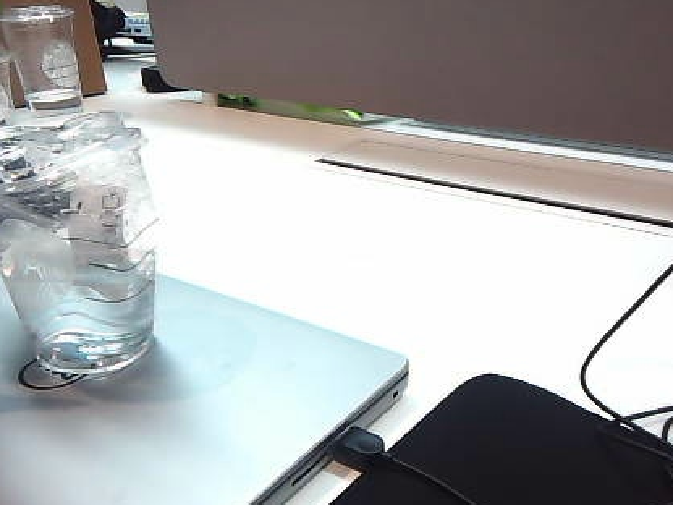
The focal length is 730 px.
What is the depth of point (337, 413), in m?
0.354
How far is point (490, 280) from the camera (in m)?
0.516
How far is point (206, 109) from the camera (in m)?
1.027
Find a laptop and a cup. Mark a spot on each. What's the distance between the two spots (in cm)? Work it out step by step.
Laptop: pixel (57, 504), depth ≈ 31.1 cm
Cup: pixel (36, 31), depth ≈ 93.5 cm
Gap across the image ≈ 50.0 cm
Depth gap = 93.5 - 31.1 = 62.4 cm
Straight-line distance = √(gap across the image² + depth gap²) = √(50.0² + 62.4²) = 80.0 cm
